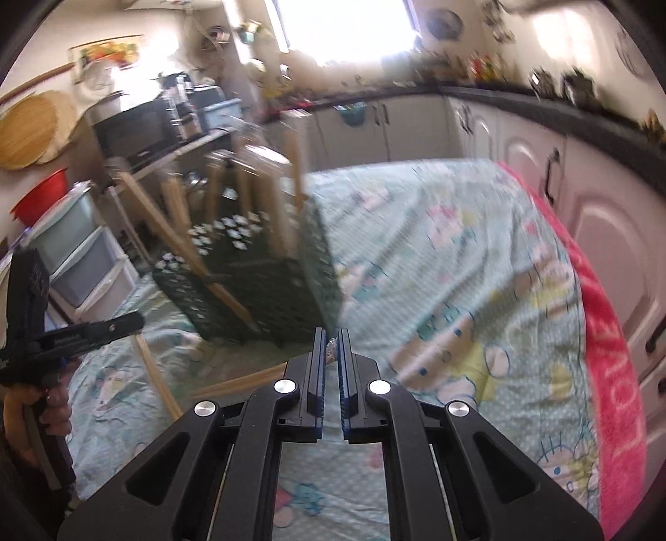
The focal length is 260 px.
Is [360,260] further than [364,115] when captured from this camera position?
No

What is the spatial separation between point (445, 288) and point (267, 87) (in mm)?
2244

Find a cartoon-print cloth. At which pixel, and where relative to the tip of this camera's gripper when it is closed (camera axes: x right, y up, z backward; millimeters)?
(458,250), offset (156, 65, -158)

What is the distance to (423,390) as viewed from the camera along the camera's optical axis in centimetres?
17.6

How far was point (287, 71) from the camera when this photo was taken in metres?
1.437

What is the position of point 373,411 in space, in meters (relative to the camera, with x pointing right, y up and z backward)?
(0.013, -0.042, -0.069)

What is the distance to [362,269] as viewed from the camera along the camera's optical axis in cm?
30.6

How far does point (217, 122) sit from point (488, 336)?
1.632 meters

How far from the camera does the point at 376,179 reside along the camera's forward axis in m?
0.506

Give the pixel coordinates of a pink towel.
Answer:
(612, 375)

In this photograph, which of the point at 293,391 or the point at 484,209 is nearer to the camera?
the point at 293,391

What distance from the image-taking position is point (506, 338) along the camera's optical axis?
0.185 metres

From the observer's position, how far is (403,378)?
189mm

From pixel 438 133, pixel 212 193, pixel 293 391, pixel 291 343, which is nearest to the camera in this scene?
pixel 293 391

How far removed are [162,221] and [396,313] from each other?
227mm

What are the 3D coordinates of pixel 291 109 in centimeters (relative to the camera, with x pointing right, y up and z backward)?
(-25.7, 106.5, -140.2)

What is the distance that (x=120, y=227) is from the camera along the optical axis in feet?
3.053

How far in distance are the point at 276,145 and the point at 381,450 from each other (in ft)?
5.909

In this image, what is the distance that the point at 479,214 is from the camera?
1.085 feet

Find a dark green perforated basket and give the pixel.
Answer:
(267, 287)
